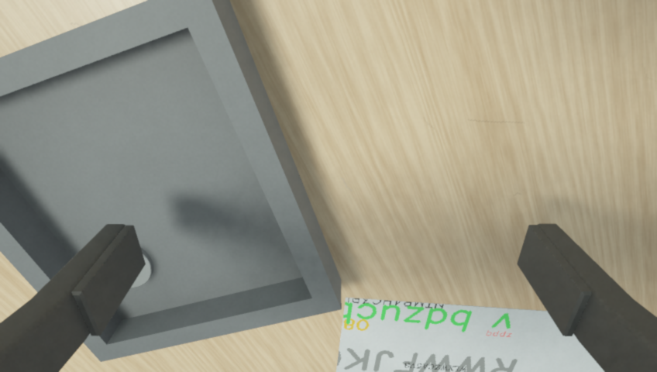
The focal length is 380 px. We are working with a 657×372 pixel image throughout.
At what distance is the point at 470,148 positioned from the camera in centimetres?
10.8

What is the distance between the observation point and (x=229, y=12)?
0.290 ft

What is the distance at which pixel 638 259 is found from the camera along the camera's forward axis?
4.94 inches

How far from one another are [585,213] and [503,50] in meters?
0.06

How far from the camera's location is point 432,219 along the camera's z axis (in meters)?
0.12

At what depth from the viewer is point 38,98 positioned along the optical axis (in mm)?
100

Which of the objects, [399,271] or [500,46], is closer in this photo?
[500,46]

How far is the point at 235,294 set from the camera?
0.430ft

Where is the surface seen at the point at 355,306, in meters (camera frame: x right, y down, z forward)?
(0.010, 0.043, 0.138)

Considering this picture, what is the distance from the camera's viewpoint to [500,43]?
95 mm

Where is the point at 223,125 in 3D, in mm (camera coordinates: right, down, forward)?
(-28, -16, 103)

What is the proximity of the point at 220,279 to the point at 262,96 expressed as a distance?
6.6 centimetres

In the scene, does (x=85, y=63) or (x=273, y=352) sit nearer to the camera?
(x=85, y=63)

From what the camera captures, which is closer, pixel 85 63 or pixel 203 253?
pixel 85 63

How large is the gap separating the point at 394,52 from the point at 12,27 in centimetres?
9.5

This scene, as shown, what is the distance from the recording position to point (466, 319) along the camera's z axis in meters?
0.14

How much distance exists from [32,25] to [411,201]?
110 millimetres

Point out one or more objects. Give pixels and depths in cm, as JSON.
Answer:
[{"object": "tray", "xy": [160, 174], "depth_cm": 11.0}]
